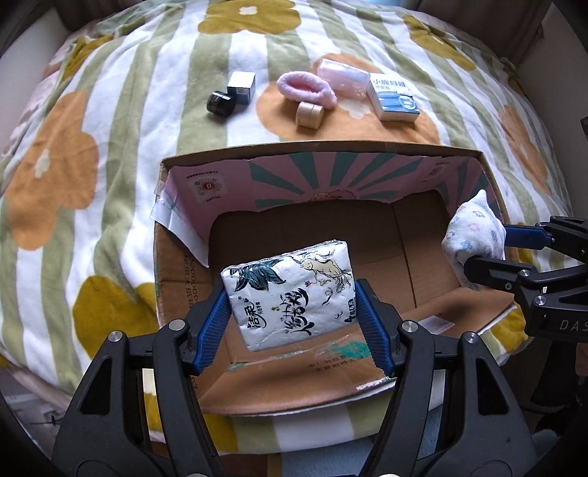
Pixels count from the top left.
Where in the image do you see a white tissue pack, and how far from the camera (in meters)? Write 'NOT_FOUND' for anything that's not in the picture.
(290,294), 0.107 m
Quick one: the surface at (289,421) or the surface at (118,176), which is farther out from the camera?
the surface at (118,176)
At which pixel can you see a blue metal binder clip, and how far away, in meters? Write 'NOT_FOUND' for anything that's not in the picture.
NOT_FOUND
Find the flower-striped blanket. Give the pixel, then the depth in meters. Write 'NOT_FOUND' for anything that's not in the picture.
(147,110), 0.258 m
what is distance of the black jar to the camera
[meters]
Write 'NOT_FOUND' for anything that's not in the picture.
approximately 0.264 m
